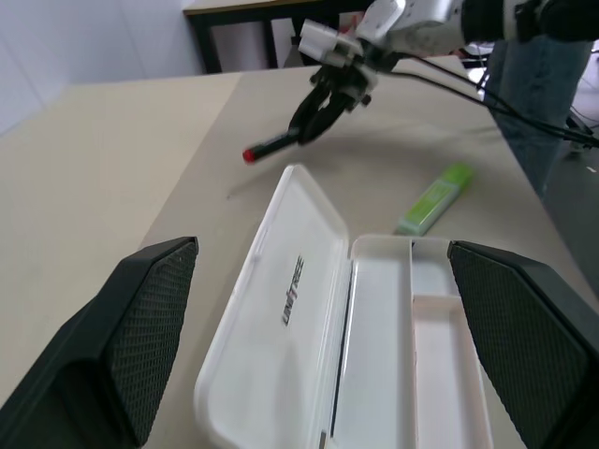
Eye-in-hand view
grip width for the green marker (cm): 2.3
